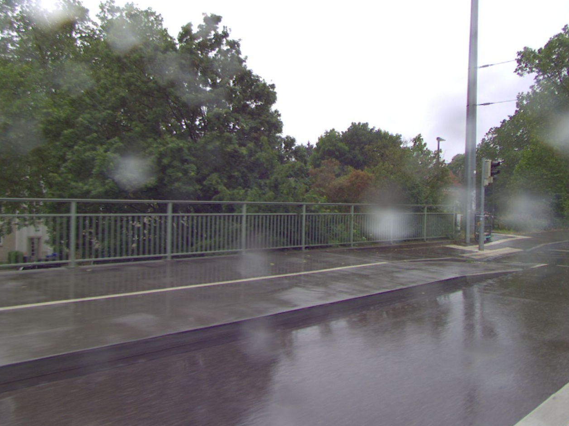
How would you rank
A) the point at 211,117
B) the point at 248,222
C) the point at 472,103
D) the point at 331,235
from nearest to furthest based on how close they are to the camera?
the point at 248,222 → the point at 331,235 → the point at 211,117 → the point at 472,103

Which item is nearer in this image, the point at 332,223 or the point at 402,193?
the point at 332,223

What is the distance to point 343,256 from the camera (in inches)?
456

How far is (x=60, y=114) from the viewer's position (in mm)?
18349

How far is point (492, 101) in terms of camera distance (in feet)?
66.7

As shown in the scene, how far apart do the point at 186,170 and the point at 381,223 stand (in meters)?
8.64

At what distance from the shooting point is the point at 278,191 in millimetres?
13866

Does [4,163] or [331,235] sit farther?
[4,163]

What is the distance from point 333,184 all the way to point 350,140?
4103 centimetres

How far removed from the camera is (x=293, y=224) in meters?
12.6

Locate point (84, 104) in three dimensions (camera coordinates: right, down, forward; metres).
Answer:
(-8.23, -4.31, 17.75)

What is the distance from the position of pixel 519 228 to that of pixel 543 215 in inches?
149

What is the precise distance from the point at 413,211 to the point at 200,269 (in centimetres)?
978

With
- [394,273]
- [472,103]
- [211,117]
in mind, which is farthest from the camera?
[472,103]

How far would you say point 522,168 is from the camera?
30952 millimetres

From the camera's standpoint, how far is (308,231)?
13037 millimetres

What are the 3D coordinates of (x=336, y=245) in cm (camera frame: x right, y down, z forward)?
(153, 93, 1367)

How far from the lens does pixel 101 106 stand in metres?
18.0

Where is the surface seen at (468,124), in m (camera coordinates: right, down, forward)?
(8.28, -3.85, 20.92)

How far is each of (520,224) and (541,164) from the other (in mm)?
8792

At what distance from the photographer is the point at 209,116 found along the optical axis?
15549 mm

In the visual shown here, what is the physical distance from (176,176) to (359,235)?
6.10 metres

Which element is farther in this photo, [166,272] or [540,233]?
[540,233]
